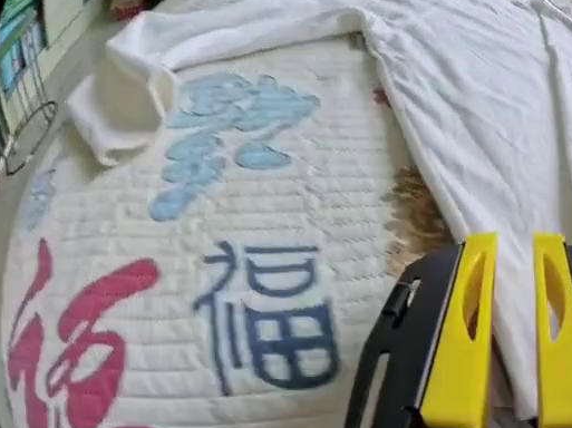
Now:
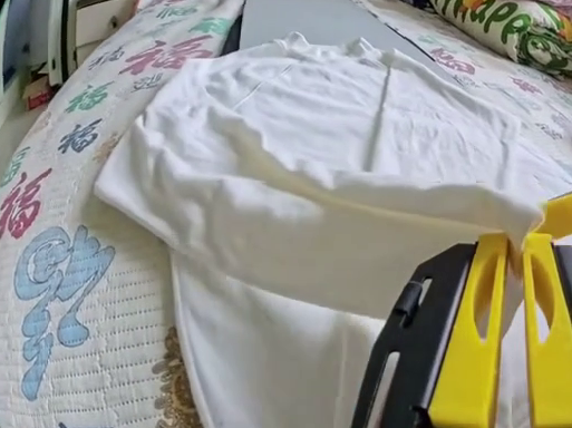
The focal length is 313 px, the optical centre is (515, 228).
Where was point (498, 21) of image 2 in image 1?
out of view
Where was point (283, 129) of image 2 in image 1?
[479, 41]
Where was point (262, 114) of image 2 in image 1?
[453, 26]
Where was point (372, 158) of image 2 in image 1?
[557, 82]
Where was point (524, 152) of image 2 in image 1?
out of view
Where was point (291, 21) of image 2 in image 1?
out of view
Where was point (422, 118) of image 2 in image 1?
out of view
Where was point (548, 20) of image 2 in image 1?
out of view
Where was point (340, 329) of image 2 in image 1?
[564, 193]
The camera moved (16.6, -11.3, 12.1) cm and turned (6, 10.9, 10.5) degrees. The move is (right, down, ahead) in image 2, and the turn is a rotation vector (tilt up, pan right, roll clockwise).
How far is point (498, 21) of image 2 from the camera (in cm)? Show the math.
Same point in image 1: out of view, so can't triangulate
Depth ~ 179.4 cm
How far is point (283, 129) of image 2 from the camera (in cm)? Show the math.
Same point in image 1: (479, 41)
Lens distortion: too large to triangulate
Depth ~ 45.8 cm
